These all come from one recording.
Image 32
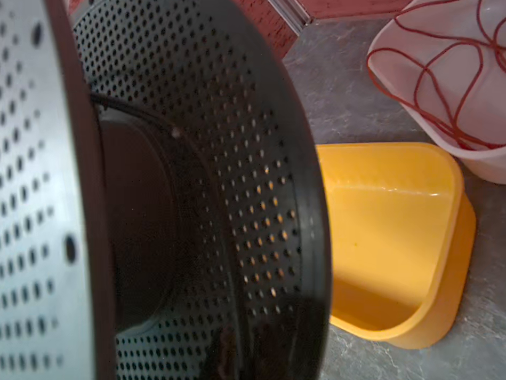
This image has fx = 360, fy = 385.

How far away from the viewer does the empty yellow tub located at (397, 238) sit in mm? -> 374
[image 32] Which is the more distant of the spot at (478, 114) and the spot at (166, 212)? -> spot at (478, 114)
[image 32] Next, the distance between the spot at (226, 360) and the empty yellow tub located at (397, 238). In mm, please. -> 325
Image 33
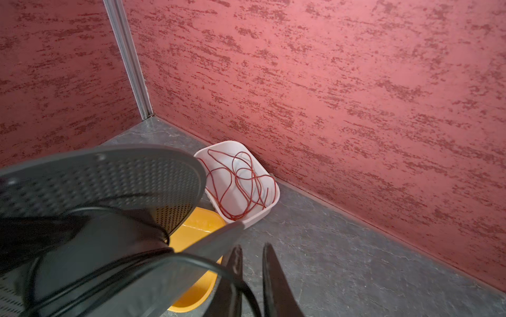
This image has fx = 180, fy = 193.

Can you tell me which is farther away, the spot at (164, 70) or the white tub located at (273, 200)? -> spot at (164, 70)
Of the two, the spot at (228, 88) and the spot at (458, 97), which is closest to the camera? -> spot at (458, 97)
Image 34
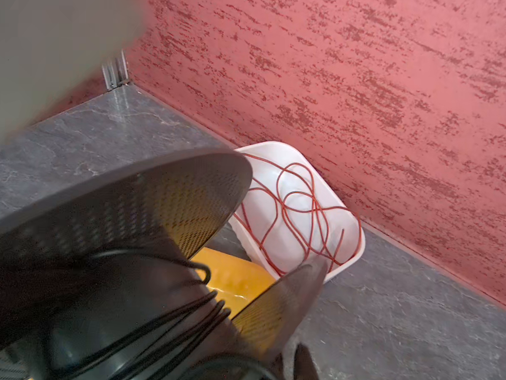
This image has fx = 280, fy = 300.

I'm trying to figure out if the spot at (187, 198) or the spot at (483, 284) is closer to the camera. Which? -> spot at (187, 198)
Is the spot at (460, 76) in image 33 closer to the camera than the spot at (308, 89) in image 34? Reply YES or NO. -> YES
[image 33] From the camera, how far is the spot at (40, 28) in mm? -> 421
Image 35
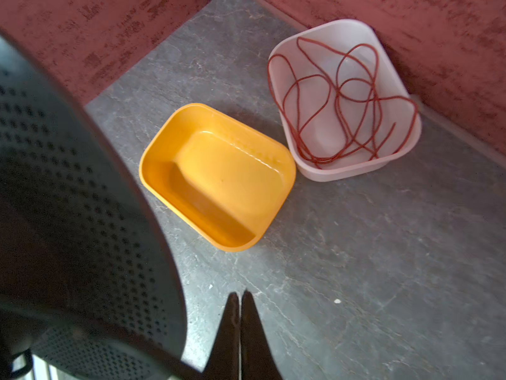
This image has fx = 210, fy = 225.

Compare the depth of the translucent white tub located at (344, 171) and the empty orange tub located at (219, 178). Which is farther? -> empty orange tub
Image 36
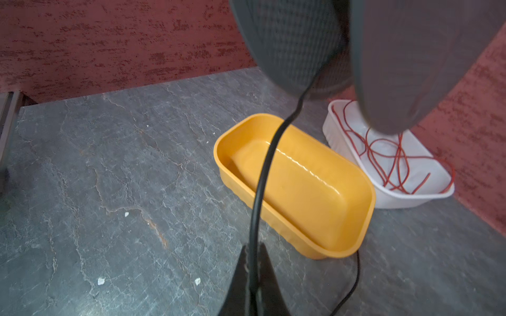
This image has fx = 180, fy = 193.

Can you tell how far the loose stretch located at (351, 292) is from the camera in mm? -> 242
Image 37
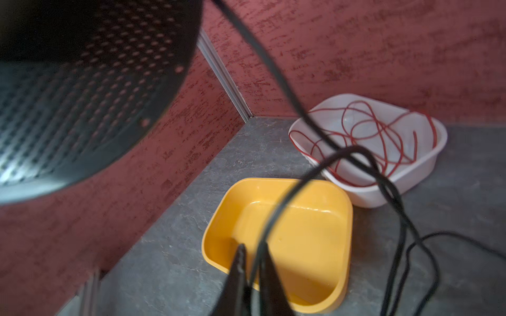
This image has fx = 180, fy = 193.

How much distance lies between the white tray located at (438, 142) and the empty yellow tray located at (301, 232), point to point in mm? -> 224
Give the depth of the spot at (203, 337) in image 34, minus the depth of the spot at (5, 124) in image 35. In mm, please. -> 73
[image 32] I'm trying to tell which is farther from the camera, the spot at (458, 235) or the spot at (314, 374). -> spot at (458, 235)
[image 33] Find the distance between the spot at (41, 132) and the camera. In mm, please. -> 491
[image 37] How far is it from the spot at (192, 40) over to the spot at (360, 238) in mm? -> 309
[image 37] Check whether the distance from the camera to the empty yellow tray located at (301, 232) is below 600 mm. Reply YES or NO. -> YES
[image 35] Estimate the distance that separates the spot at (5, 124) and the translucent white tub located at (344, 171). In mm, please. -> 297
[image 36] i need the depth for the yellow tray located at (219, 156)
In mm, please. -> 296
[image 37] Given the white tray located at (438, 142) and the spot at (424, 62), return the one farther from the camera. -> spot at (424, 62)
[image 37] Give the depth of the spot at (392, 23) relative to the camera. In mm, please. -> 282
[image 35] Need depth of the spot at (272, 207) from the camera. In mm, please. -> 347
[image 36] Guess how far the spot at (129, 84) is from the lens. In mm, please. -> 520
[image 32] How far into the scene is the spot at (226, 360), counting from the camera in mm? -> 85
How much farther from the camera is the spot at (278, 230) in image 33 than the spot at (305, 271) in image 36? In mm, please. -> 193
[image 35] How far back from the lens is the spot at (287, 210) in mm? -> 348
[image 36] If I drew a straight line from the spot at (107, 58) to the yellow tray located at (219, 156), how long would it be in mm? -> 422
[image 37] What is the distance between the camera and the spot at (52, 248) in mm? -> 498
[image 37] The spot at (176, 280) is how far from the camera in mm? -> 385
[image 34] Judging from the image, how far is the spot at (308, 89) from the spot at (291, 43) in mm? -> 66
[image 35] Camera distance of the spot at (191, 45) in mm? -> 508
